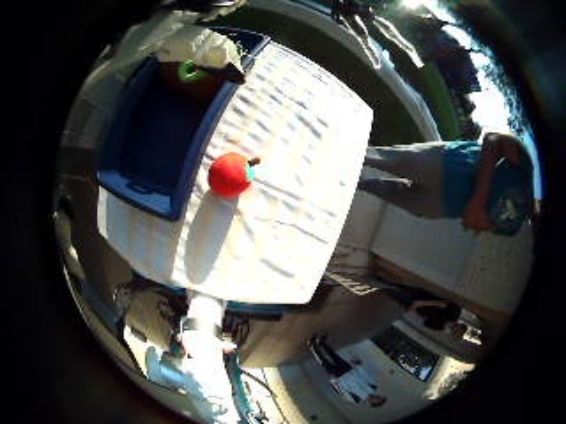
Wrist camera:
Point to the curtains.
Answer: curtains not found
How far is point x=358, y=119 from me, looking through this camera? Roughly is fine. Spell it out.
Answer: thirty-seven centimetres
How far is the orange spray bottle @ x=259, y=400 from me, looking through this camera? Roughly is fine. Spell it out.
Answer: not found
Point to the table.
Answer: x=301, y=177
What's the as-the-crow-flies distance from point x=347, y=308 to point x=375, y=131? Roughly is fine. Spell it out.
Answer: two hundred sixty-two centimetres
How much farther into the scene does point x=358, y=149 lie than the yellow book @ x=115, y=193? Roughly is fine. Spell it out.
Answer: not found
